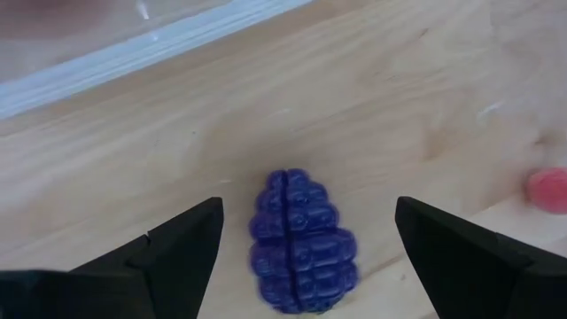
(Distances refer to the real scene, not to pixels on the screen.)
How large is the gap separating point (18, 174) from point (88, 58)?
0.197ft

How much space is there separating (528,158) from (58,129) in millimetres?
262

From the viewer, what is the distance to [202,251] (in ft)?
0.282

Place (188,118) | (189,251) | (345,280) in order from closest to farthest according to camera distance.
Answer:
(189,251)
(345,280)
(188,118)

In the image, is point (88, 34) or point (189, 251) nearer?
point (189, 251)

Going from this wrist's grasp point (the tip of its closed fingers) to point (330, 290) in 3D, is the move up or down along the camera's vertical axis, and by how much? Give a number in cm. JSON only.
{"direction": "down", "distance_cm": 3.2}

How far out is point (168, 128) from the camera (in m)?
0.136

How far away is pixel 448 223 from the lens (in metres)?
0.080

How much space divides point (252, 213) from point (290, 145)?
1.57 inches

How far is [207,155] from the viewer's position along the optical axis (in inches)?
5.56

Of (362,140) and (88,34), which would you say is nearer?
(88,34)

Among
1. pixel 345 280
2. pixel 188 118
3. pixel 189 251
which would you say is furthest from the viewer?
pixel 188 118

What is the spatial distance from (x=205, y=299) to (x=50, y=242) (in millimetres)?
77

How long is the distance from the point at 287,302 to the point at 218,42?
0.393ft

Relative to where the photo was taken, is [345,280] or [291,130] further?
[291,130]

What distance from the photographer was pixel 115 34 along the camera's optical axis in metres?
0.126

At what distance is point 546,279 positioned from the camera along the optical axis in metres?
0.052

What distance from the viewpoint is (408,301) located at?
175 mm

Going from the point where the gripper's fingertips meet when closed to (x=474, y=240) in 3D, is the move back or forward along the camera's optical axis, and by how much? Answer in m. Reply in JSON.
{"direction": "back", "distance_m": 0.040}

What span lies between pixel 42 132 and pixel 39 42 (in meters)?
0.038

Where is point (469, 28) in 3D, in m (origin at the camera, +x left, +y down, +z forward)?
(-0.105, -0.076, 0.161)

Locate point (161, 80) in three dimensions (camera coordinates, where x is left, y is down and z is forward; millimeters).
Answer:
(58, -38, 133)

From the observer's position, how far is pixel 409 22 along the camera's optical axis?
154 millimetres

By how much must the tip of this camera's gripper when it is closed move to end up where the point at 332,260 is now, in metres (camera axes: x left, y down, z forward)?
(-0.008, 0.020, 0.004)

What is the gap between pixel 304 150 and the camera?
0.494 feet

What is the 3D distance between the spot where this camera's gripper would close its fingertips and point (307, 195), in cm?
1.4

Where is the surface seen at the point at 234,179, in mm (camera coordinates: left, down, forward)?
(26, 9, 145)
